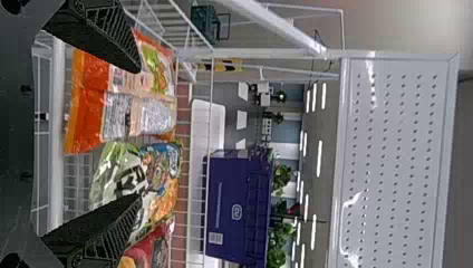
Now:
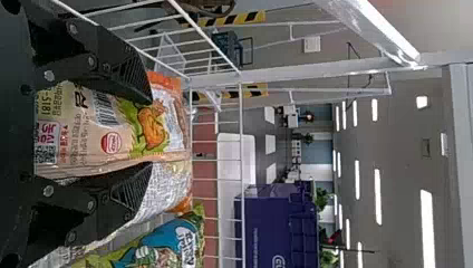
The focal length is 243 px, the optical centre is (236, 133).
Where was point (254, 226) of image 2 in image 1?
[220, 180]
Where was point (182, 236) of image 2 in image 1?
[170, 150]
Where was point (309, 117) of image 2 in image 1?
[281, 97]
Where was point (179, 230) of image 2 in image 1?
[168, 146]
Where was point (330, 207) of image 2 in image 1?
[293, 183]
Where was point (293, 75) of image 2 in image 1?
[249, 55]
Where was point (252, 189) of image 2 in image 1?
[220, 152]
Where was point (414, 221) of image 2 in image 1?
hidden
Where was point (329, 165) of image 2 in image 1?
[296, 145]
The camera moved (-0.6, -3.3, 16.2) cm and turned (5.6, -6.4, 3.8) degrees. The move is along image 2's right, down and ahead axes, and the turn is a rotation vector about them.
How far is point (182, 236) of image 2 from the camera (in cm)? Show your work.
Match in image 1: (170, 150)
Lens distortion: small
Corrected for the turn = (170, 150) rotated by (-5.6, 6.4, -3.8) degrees = (200, 177)
Parallax in y = 177 - 236 = -59 px
Pixels from centre = 177 - 133 = 44 px
Depth = (focal length * move down - pixels from centre * move ahead) / parallax = (243 * (-3.3) - 44 * 16.2) / (-59) = (-801.9 - 712.8) / (-59) = -1514.7 / (-59) = 25.7 cm
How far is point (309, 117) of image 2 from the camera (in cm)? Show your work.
Match in image 1: (281, 97)
Lens distortion: small
Corrected for the turn = (281, 97) rotated by (-5.6, 6.4, -3.8) degrees = (307, 117)
Parallax in x = 307 - 309 = -2 px, too small to triangulate
Depth: about 822.5 cm
